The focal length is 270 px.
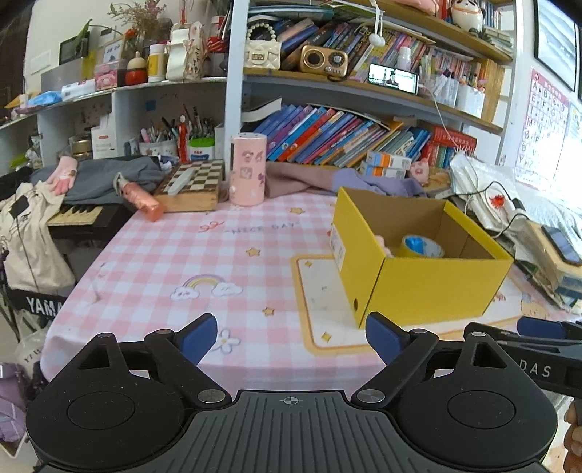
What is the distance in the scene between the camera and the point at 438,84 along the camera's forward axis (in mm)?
593

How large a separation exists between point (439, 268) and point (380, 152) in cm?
58.1

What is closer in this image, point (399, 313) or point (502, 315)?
point (399, 313)

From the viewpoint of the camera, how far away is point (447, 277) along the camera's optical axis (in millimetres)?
293

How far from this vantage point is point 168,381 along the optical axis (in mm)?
67

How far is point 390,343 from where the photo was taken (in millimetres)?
107

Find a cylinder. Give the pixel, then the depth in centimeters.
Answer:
(246, 169), 55.2 centimeters

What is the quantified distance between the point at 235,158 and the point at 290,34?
410 millimetres

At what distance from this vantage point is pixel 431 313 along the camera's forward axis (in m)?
0.329

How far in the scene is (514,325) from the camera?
1.117ft

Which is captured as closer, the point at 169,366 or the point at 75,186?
the point at 169,366

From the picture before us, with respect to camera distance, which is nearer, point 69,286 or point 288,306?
point 288,306

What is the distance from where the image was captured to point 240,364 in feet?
0.891

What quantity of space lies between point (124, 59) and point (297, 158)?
65.7 centimetres

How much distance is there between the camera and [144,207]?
0.487 metres

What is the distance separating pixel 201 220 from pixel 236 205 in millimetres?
102

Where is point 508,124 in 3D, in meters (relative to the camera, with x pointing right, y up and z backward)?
(0.746, 0.438, -0.639)

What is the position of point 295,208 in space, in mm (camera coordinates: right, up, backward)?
(6, 96, -611)
